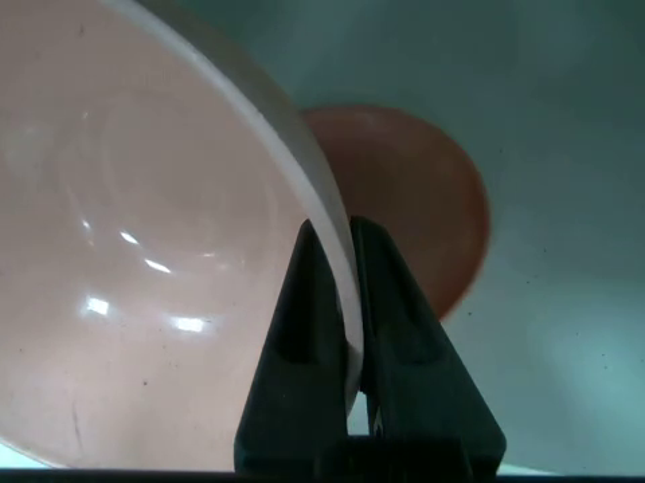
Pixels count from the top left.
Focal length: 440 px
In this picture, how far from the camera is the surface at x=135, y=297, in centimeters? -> about 15.9 centimeters
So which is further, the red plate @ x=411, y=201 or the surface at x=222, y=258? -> the red plate @ x=411, y=201
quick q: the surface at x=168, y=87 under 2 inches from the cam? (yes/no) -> no
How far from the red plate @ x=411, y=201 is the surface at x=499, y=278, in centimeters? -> about 6.6 centimeters
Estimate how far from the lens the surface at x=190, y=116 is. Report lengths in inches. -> about 4.8 inches
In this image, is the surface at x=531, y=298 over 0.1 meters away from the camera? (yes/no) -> yes
